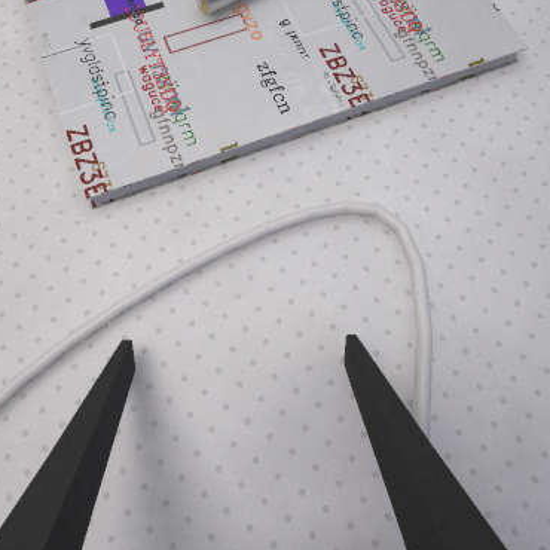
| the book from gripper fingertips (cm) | 13 |
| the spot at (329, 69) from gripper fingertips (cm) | 13 |
